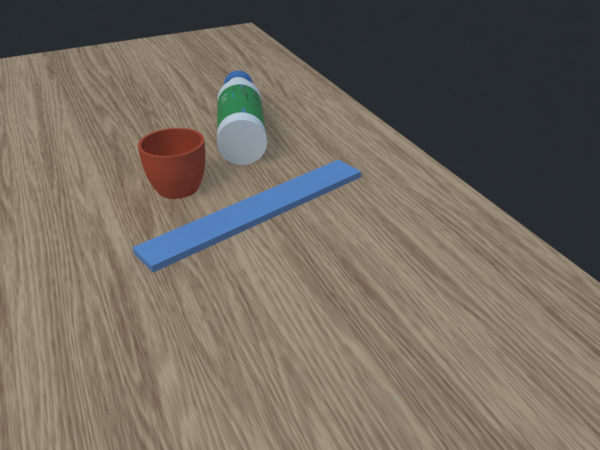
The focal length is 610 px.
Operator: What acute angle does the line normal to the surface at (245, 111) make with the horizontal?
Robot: 76°
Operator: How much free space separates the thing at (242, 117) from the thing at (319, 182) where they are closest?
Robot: 45 millimetres
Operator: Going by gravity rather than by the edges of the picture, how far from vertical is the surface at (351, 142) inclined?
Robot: 90°
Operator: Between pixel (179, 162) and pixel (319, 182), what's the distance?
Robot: 112 millimetres
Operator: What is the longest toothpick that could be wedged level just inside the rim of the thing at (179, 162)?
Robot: 47 millimetres
